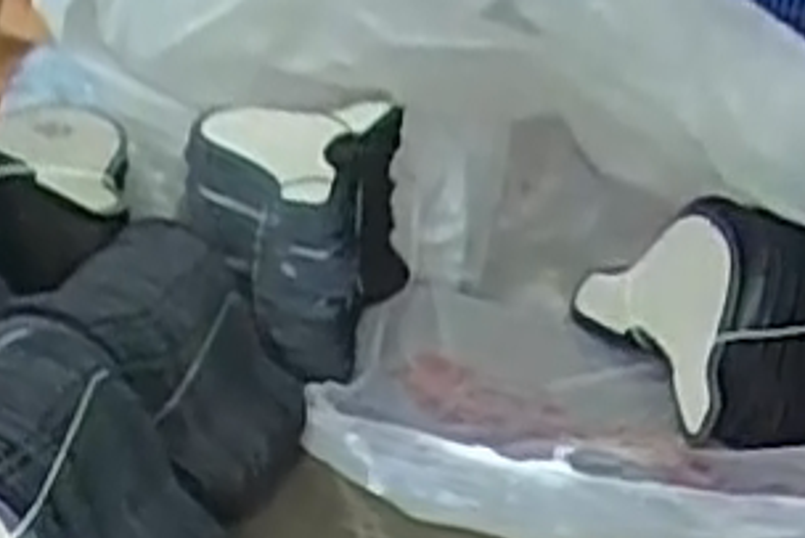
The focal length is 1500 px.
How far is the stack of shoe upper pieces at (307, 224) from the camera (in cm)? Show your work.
Edge pixels: (299, 112), (301, 380)
Real size ≈ 13.3 cm
Apparent size = √((301 − 299)² + (380 − 112)²) = 268 px
Distance from the camera = focal length × real size / apparent size = 1500 × 13.3 / 268 = 74.4 cm
